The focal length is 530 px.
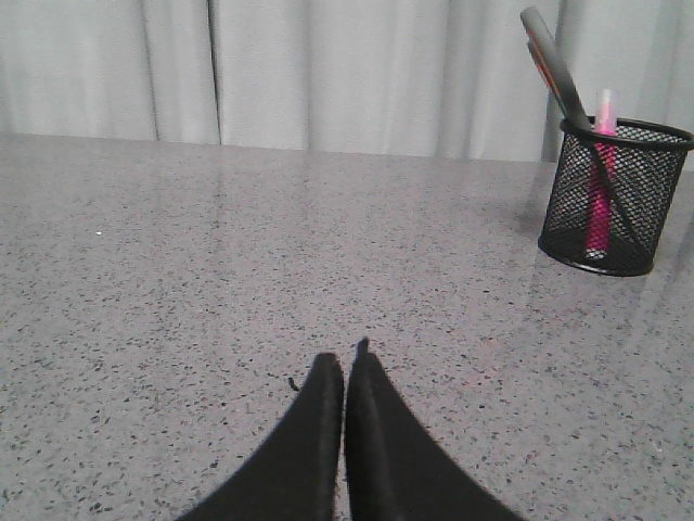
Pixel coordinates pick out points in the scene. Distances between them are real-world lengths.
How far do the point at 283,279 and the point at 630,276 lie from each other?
0.799ft

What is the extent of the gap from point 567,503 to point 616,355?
11.5cm

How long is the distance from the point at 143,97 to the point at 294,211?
280 mm

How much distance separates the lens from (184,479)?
0.648 feet

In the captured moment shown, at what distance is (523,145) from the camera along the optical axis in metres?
0.669

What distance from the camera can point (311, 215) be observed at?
1.479ft

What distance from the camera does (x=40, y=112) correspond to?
616mm

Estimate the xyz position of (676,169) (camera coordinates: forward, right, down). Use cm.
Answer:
(35.8, 21.8, -4.6)

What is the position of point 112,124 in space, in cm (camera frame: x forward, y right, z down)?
(62.1, -27.2, -13.2)

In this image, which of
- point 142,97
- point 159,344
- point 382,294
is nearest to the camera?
point 159,344

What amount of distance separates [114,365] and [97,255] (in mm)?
127

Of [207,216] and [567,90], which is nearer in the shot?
[567,90]

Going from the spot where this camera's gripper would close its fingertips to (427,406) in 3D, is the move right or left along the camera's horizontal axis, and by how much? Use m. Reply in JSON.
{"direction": "right", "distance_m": 0.036}

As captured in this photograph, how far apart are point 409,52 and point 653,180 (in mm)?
330

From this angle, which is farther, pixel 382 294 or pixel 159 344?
pixel 382 294

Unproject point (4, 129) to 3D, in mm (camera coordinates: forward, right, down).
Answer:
(622, -395, -126)

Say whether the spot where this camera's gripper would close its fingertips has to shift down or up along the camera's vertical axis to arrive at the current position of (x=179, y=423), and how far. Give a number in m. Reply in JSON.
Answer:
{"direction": "down", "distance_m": 0.043}

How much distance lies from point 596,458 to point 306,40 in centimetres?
52.9

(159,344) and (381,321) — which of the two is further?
(381,321)

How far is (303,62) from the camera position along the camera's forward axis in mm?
619

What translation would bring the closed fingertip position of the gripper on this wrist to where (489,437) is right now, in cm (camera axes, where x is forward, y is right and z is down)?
(11.0, 6.0, 5.1)

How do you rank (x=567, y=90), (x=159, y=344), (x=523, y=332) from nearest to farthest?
(x=159, y=344) < (x=523, y=332) < (x=567, y=90)

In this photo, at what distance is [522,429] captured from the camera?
23.3 centimetres

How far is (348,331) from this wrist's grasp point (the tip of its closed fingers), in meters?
0.177

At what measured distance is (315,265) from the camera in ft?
1.194

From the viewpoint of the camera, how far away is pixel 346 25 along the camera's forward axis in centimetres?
62.1

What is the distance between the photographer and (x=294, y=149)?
65.0 cm
